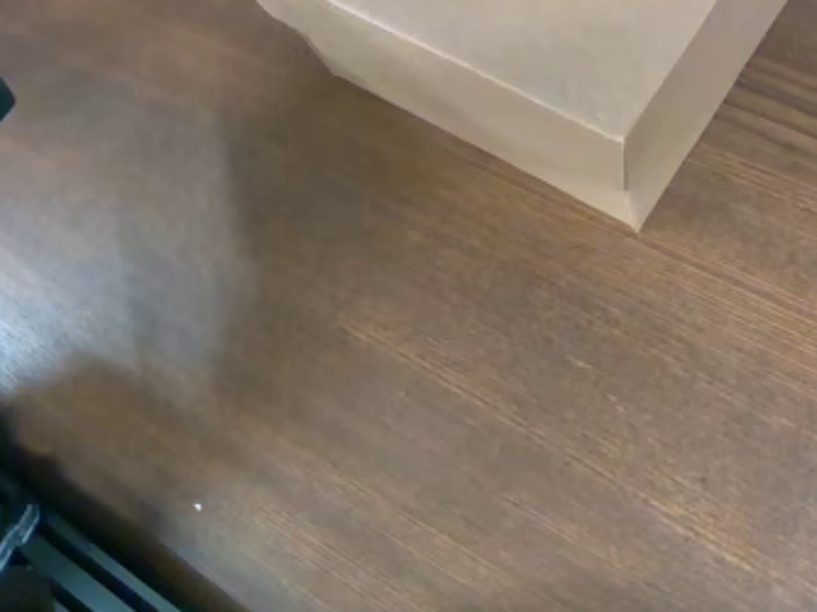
Depth to the container at (x=536, y=13), please. In meters, please. No need to be exact.
About 0.30 m from the camera.
Sideways and up-down adjustment to point the claw at the container at (x=536, y=13)? In meters, please. No need to be exact.
About 0.03 m to the right and 0.05 m up.
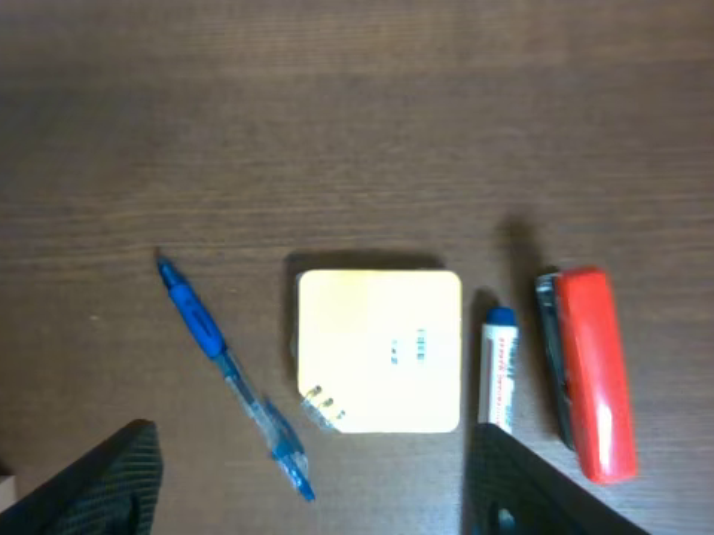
Depth to the blue pen at (x=234, y=373), please. In meters, please. No need to be exact.
About 0.25 m from the camera.
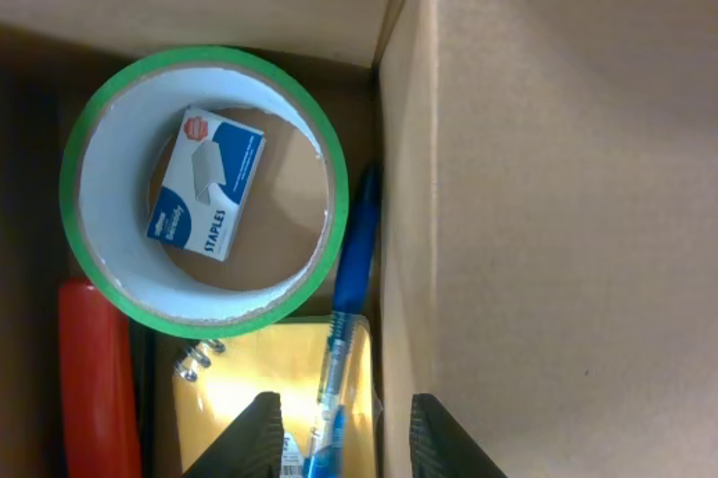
Depth to the green tape roll at (x=304, y=237), please. In meters, please. No need to be exact.
About 0.19 m from the camera.
